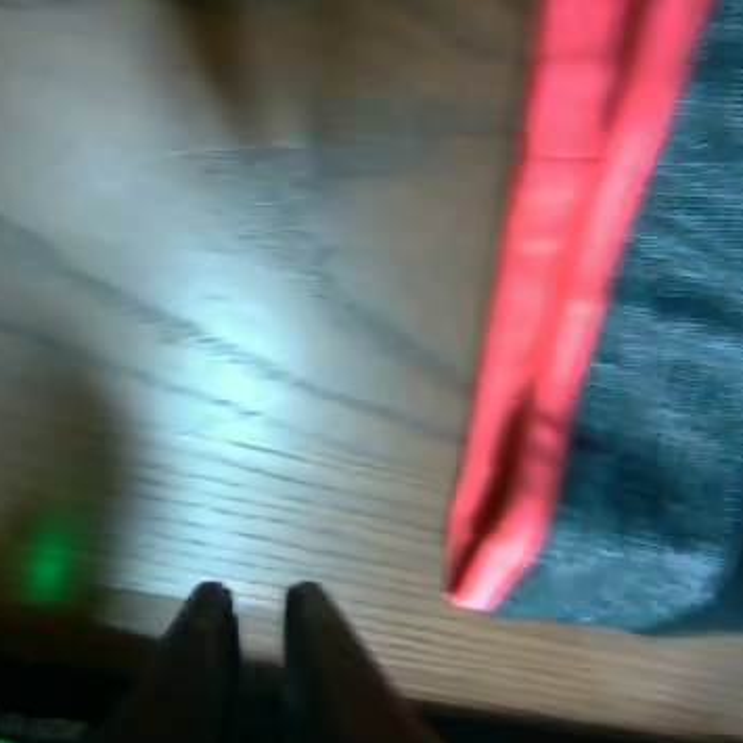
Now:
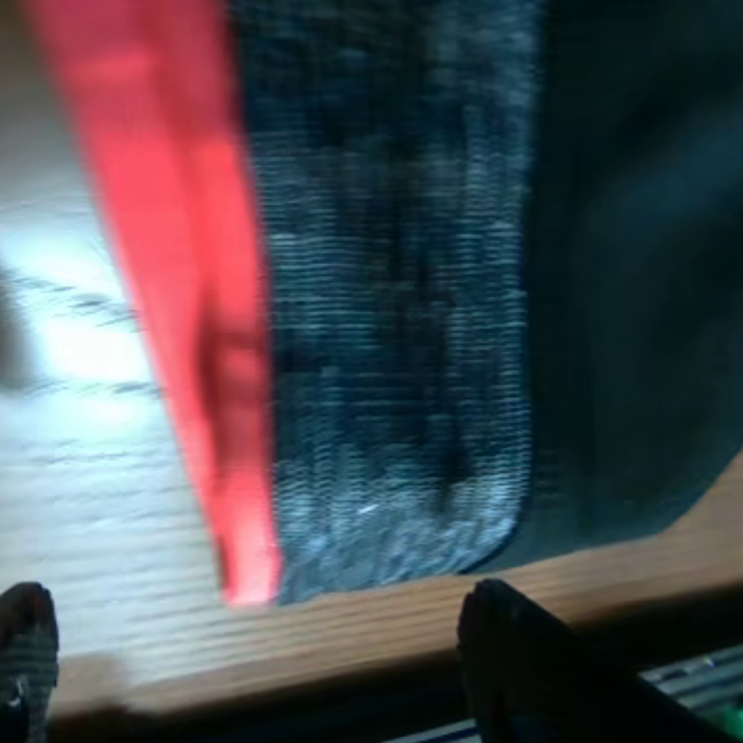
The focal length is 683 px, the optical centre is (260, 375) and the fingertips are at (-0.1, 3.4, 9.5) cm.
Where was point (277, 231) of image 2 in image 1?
[602, 361]
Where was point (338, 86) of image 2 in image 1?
[676, 291]
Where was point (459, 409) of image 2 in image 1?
[695, 506]
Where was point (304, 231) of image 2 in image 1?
[620, 366]
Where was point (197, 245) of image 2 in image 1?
[538, 357]
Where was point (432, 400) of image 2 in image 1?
[676, 495]
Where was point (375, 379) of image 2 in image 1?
[637, 471]
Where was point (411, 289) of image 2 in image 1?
[683, 419]
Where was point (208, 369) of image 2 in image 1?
[515, 434]
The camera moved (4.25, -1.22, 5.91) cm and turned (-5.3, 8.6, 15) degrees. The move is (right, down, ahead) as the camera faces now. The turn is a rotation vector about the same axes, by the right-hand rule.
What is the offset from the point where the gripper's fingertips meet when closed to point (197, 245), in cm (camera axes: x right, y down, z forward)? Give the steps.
In image 1: (538, 357)
Lens distortion: small
Without the rotation = (538, 357) rotated by (5.3, -8.6, -15) degrees = (407, 240)
Shift in x = 407 - 197 = 210 px
Pixels from centre = 407 - 260 = 147 px
Depth = (focal length * move right - pixels from centre * move ahead) / shift = (683 * 4.25 - 147 * 5.91) / 210 = (2902.75 - 868.77) / 210 = 2033.98 / 210 = 9.7 cm
Right of the camera = (x - centre x) * depth / focal length = (197 - 260) * 9.7 / 683 = -0.9 cm
Down from the camera = (y - centre y) * depth / focal length = (245 - 375) * 9.7 / 683 = -1.8 cm
From the fingertips = (right, down, depth) - fingertips = (-0.9, -1.8, 9.7) - (-0.1, 3.4, 9.5) = (-0.8, -5.2, 0.2) cm
Is that point where the fingertips would close? no
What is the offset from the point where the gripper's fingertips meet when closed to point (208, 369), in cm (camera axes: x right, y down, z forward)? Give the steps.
In image 1: (515, 434)
Lens distortion: small
Without the rotation = (515, 434) rotated by (5.3, -8.6, -15) degrees = (403, 318)
Shift in x = 403 - 208 = 195 px
Pixels from centre = 403 - 260 = 143 px
Depth = (focal length * move right - pixels from centre * move ahead) / shift = (683 * 4.25 - 143 * 5.91) / 195 = (2902.75 - 845.13) / 195 = 2057.62 / 195 = 10.6 cm
Right of the camera = (x - centre x) * depth / focal length = (208 - 260) * 10.6 / 683 = -0.8 cm
Down from the camera = (y - centre y) * depth / focal length = (369 - 375) * 10.6 / 683 = -0.1 cm
From the fingertips = (right, down, depth) - fingertips = (-0.8, -0.1, 10.6) - (-0.1, 3.4, 9.5) = (-0.7, -3.5, 1.1) cm
Is that point where the fingertips would close? no
